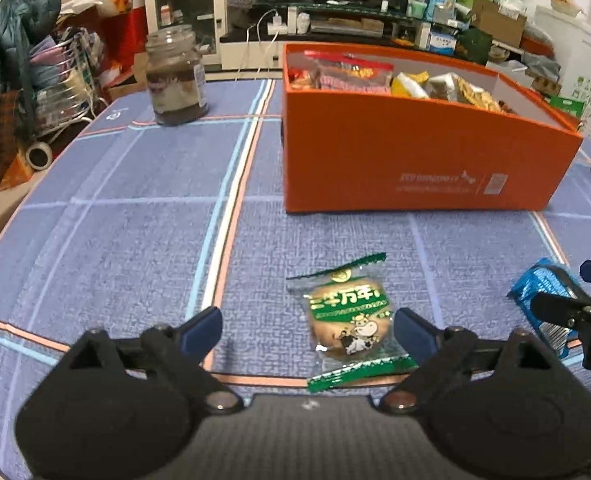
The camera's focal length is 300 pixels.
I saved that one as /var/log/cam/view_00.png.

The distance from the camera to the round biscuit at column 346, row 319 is 16.5 cm.
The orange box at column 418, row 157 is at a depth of 20.8 cm.
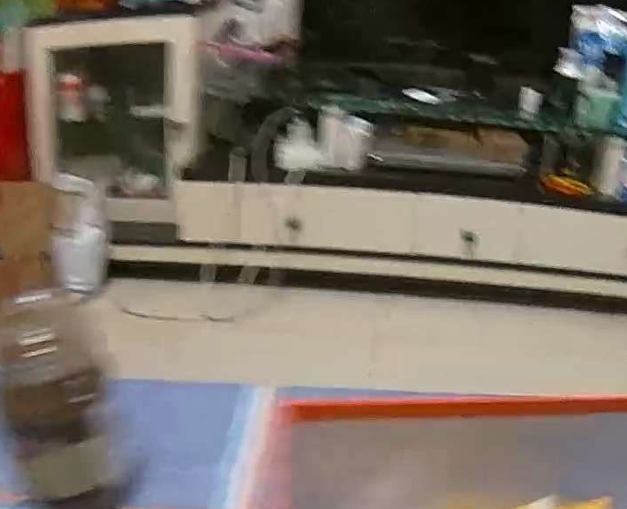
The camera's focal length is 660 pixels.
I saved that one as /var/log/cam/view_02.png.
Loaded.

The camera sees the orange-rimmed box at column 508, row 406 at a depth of 31.9 cm.
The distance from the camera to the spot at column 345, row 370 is 129.6 cm.
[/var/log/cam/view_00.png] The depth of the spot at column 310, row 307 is 17.4 cm.
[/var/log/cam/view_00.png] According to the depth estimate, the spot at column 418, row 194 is 23.6 cm from the camera.
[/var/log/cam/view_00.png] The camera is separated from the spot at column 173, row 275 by 21.1 cm.
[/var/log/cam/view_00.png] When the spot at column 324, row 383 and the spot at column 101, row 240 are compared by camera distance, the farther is the spot at column 101, row 240.
